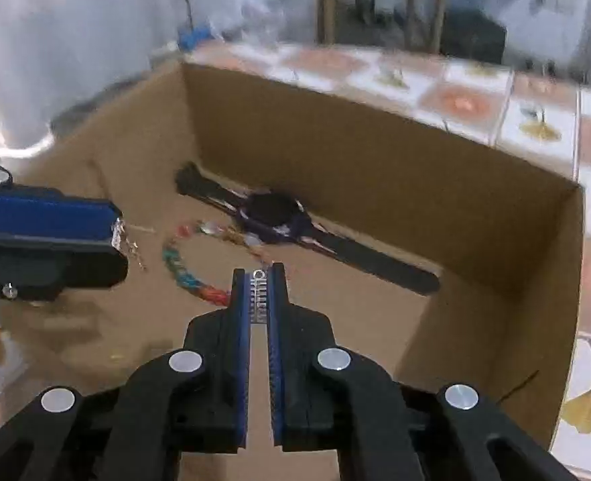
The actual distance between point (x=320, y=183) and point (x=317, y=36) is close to 135.9 cm.
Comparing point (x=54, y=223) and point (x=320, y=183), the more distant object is point (x=320, y=183).
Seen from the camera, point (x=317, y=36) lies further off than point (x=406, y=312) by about 117.3 cm.
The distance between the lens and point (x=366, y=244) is 31.0 cm.
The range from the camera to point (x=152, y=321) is 27.1 cm.
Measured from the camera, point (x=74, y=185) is 24.5 cm away.
